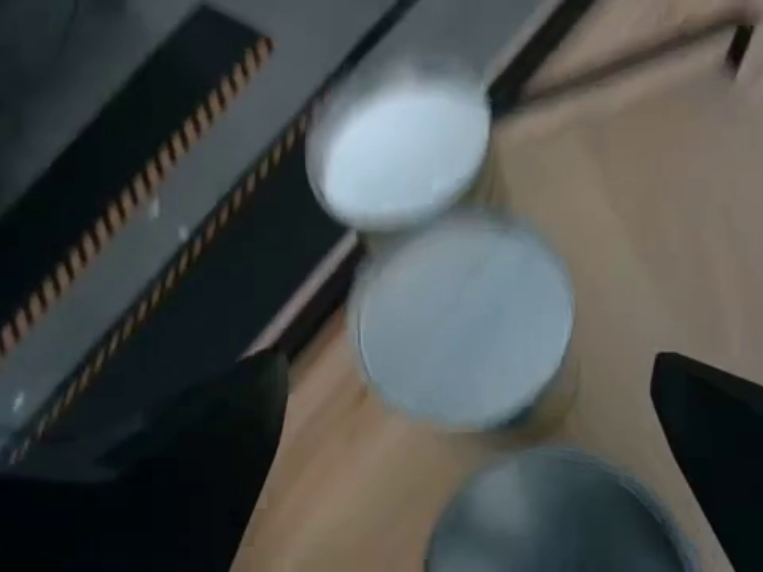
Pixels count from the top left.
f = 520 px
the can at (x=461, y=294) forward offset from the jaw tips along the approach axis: 4 cm
